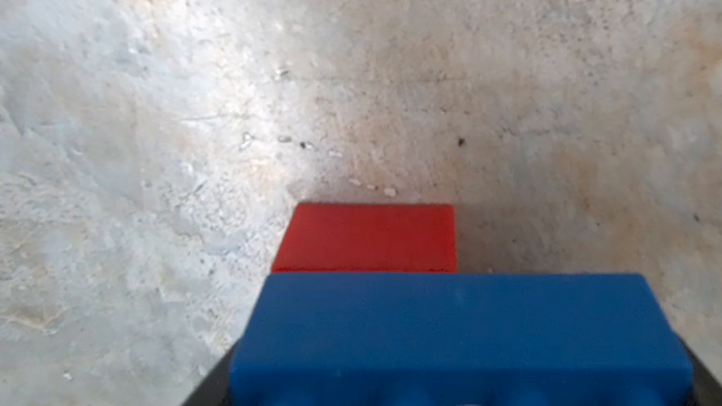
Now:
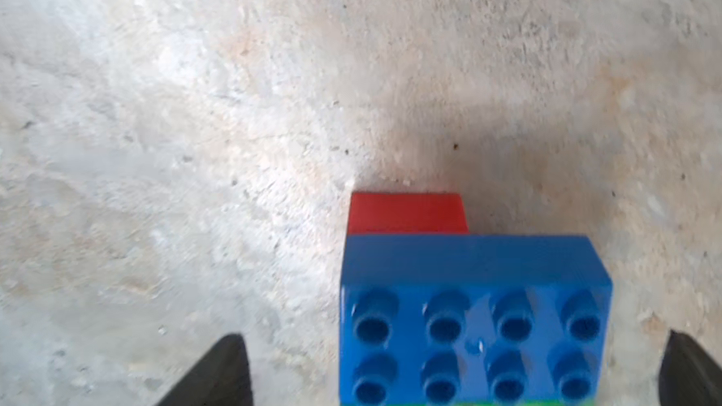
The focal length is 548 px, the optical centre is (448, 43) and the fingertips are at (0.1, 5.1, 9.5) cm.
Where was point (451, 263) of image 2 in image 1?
[425, 330]
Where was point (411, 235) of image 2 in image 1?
[368, 279]
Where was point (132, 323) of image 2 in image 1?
[28, 364]
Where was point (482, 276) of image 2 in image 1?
[473, 353]
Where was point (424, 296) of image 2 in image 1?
[372, 388]
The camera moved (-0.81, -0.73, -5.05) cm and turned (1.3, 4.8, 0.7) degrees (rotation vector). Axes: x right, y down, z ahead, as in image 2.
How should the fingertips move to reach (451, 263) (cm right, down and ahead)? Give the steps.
In image 1: (425, 330)
Lens distortion: small
With the camera's turn undone = (425, 330) rotated by (-1.3, -4.8, -0.7) degrees = (382, 349)
Disparity in y = 349 - 263 = 86 px
Pixels from centre = 349 - 43 = 306 px
Depth = (focal length * move down - pixels from centre * move ahead) / disparity = (548 * (-0.73) - 306 * (-5.05)) / 86 = (-400.04 - (-1545.3)) / 86 = 1145.26 / 86 = 13.3 cm
Right of the camera ~ 0.1 cm
Down from the camera ~ 5.0 cm
Offset = (right, down, depth) - fingertips = (0.1, 5.0, 13.3) - (0.1, 5.1, 9.5) = (0.0, -0.1, 3.8) cm
Between the fingers? no
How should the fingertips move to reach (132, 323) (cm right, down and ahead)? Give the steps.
In image 1: (28, 364)
Lens distortion: small
With the camera's turn undone = (28, 364) rotated by (-1.3, -4.8, -0.7) degrees = (-53, 411)
Disparity in x = -53 - 132 = -185 px
Pixels from centre = -53 - 448 = -501 px
Depth = (focal length * move right - pixels from centre * move ahead) / disparity = (548 * (-0.81) - (-501) * (-5.05)) / (-185) = (-443.88 - 2530.05) / (-185) = -2973.93 / (-185) = 16.1 cm
Right of the camera ~ -9.3 cm
Down from the camera ~ 7.7 cm
Offset = (right, down, depth) - fingertips = (-9.3, 7.7, 16.1) - (0.1, 5.1, 9.5) = (-9.4, 2.6, 6.6) cm
Between the fingers? no
